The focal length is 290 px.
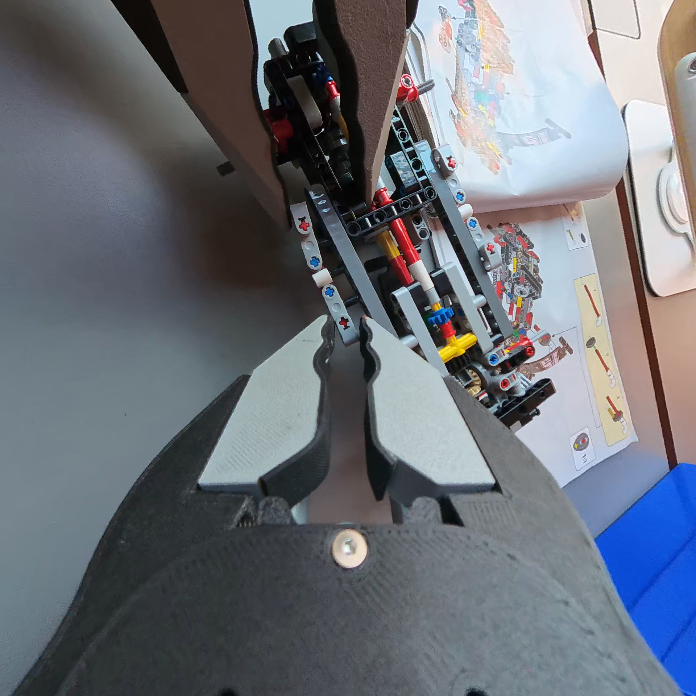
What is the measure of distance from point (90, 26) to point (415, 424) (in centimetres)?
24.1

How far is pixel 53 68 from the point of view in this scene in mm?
139

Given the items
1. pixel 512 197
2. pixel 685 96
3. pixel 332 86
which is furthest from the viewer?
pixel 685 96

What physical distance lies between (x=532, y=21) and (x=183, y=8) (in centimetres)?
32.4

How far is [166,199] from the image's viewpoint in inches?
6.12

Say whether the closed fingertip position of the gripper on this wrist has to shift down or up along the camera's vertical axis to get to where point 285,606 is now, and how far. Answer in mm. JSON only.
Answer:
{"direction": "down", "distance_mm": 52}

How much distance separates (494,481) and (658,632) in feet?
0.88

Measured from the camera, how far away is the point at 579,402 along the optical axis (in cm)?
27.7

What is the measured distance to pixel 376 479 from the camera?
3.21 inches

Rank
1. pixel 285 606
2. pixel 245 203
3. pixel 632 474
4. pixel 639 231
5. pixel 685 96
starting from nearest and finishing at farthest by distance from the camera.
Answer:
pixel 285 606, pixel 245 203, pixel 685 96, pixel 632 474, pixel 639 231

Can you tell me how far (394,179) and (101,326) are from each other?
0.17m

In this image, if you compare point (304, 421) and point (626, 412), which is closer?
point (304, 421)

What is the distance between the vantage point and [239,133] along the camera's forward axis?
10.5 cm

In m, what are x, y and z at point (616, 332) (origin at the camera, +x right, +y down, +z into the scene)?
(0.283, -0.017, 0.308)

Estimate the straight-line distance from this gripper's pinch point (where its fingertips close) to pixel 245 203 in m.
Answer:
0.09

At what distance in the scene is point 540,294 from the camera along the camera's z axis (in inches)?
10.17

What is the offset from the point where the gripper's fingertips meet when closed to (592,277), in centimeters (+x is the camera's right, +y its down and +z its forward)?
(24.2, -5.6, 13.6)

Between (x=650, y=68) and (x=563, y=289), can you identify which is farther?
(x=650, y=68)

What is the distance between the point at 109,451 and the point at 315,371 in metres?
0.12

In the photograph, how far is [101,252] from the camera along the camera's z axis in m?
0.14

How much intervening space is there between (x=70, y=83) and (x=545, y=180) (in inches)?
11.78

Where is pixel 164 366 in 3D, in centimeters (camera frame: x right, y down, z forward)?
(-9.6, 1.0, 15.2)

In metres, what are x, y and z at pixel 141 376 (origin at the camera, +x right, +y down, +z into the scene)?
(-0.105, 0.014, 0.148)

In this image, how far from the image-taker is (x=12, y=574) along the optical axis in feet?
0.42

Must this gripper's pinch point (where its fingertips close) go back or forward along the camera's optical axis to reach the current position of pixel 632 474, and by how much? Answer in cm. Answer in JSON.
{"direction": "forward", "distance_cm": 15.9}

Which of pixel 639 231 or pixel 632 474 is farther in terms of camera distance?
pixel 639 231

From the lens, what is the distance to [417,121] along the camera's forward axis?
0.20 meters
